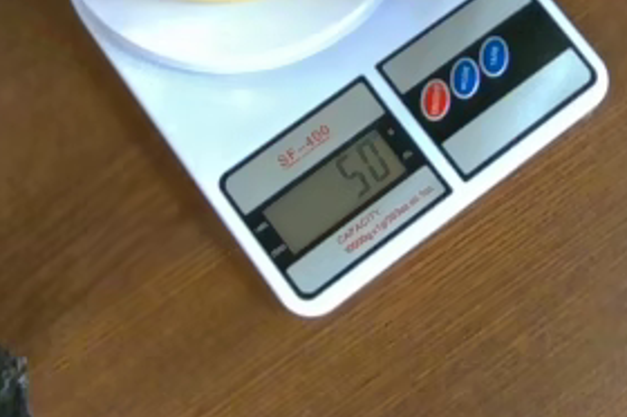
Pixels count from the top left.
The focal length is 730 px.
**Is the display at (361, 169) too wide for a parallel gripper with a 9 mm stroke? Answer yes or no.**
Yes.

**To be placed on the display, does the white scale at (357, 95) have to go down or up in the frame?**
Down.

